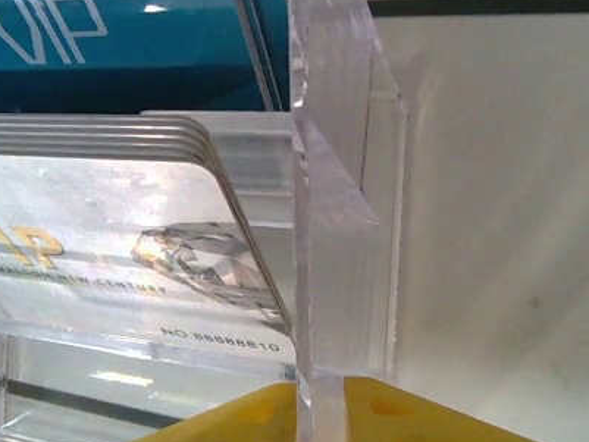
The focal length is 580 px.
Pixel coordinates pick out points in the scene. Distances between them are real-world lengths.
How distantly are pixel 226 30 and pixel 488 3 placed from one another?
2.57 inches

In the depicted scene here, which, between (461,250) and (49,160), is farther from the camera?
(461,250)

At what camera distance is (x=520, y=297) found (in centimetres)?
11.5

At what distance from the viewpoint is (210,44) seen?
0.076m

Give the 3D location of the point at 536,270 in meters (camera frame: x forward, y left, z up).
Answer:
(0.114, -0.048, -0.010)

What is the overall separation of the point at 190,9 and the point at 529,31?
0.236 ft

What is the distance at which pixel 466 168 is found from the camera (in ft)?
0.386

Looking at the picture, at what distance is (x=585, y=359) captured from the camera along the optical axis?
0.368 ft

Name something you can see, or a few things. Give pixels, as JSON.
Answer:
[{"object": "clear plastic case", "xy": [345, 206]}]

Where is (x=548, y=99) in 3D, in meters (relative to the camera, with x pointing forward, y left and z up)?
(0.111, -0.050, 0.024)

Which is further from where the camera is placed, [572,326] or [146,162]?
[572,326]

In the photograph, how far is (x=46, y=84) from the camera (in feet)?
0.295

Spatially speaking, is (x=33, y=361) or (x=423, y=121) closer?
(x=423, y=121)

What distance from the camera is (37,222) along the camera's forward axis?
89 mm

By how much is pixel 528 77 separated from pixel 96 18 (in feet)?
0.265

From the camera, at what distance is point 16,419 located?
0.161 m

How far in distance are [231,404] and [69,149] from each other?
4.1 centimetres

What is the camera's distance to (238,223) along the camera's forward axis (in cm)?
7.6
